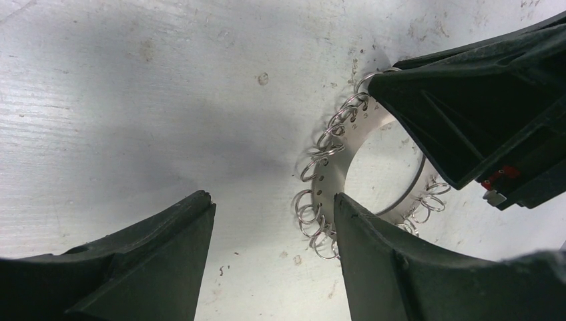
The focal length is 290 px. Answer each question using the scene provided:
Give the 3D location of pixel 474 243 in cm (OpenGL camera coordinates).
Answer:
(25.9, -10.5, -38.2)

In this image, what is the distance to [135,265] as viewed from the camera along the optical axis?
75 millimetres

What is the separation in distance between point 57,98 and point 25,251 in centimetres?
7.8

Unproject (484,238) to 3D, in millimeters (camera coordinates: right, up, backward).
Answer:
(276, -101, -389)

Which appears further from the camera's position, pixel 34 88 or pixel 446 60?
pixel 446 60

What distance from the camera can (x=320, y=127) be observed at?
0.187 metres

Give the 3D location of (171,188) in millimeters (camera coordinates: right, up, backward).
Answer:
(-60, -13, -158)

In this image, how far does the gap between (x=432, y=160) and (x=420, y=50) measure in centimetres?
8.8

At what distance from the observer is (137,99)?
133 millimetres

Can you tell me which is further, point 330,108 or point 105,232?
point 330,108

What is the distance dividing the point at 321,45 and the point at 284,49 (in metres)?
0.024

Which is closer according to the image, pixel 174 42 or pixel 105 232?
pixel 174 42

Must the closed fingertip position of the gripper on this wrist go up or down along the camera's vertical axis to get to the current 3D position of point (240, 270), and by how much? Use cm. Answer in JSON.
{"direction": "down", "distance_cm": 6.0}

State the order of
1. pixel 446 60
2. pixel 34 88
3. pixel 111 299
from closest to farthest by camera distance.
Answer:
1. pixel 111 299
2. pixel 34 88
3. pixel 446 60

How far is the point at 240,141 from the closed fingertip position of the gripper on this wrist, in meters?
0.039

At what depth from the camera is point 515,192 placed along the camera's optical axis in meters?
0.129

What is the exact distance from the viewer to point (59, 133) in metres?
0.124

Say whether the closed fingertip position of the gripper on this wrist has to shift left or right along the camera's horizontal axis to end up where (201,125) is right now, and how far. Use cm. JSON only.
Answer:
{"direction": "left", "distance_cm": 3.7}

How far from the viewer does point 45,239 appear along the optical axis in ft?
0.458

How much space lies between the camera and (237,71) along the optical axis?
5.86 inches

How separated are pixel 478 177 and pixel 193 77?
15.2 centimetres

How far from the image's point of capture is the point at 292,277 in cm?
23.7

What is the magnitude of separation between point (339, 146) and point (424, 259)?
0.461ft

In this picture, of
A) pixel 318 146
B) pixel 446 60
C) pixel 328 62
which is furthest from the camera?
pixel 318 146

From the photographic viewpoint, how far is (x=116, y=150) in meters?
0.138

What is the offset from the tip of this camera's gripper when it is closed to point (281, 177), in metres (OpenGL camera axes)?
(0.005, 0.008, -0.040)

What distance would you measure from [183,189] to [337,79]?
0.113m
